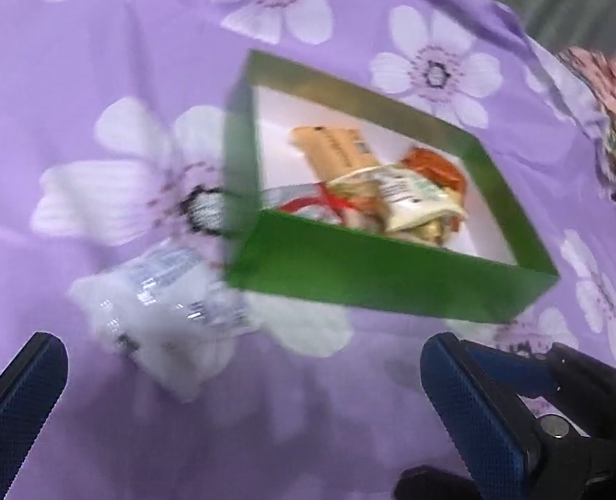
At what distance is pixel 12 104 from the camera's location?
9.70 inches

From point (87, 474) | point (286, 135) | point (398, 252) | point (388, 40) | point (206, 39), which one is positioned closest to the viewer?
point (87, 474)

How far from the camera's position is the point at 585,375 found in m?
0.17

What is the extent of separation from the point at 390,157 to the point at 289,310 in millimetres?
244

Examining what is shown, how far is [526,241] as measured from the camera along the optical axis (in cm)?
35.3

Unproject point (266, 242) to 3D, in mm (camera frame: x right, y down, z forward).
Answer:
(-22, -4, 224)

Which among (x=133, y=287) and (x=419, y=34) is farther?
(x=419, y=34)

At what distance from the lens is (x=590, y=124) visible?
2.264ft

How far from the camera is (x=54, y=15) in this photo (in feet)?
1.11

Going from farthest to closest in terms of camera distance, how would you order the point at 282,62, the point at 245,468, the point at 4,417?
the point at 282,62 > the point at 245,468 > the point at 4,417

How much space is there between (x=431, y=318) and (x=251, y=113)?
201 millimetres

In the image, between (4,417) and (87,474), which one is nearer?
(4,417)

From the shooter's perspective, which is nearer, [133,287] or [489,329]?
[133,287]

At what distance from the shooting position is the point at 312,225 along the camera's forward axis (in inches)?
8.60

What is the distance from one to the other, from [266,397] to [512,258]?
0.885 feet

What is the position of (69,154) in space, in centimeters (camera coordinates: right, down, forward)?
(-16.1, -6.3, 24.9)

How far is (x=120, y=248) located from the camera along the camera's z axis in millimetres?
231

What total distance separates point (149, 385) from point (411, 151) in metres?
0.33

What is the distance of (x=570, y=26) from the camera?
3.440ft

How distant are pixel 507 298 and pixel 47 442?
32.4cm

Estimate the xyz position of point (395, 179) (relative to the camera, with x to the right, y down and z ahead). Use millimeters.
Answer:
(66, -51, 311)

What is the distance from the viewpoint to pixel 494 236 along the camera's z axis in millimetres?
393

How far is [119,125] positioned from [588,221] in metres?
0.83
